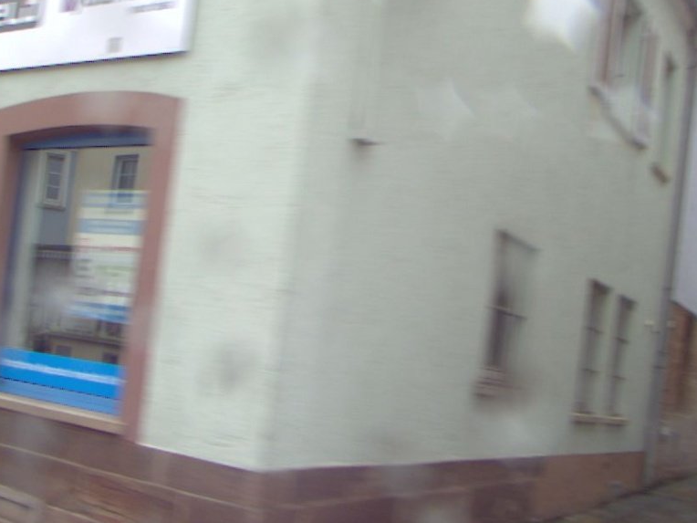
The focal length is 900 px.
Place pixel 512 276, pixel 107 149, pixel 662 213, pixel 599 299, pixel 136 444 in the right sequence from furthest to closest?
pixel 662 213, pixel 599 299, pixel 512 276, pixel 107 149, pixel 136 444

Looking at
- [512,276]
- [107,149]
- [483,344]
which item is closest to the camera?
[107,149]

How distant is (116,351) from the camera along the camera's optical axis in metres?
11.6

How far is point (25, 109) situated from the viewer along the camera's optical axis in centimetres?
600

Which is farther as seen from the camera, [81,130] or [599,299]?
[599,299]

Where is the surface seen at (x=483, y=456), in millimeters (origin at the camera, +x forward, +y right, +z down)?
(7269, 1065, 1516)

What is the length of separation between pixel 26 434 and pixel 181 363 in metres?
1.33

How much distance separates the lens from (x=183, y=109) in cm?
530

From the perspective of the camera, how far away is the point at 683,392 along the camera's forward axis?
14.7 meters

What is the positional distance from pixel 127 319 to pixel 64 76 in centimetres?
159

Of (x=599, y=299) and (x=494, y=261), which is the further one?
(x=599, y=299)

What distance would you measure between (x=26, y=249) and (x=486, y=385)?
385 cm

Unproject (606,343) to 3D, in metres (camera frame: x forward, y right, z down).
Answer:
(10.31, 2.85, 0.90)

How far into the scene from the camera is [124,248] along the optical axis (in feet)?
19.7

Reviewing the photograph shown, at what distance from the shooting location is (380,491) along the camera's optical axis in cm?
579

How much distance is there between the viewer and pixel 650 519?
1034cm

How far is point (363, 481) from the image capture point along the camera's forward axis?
18.4 ft

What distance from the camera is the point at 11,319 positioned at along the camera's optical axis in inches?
245

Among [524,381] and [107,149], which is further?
[524,381]

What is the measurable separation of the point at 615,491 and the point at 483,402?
459cm

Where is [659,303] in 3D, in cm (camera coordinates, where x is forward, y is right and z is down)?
(1227, 405, 56)

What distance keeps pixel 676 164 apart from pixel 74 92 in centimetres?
912

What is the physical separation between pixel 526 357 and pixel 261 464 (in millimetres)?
4006
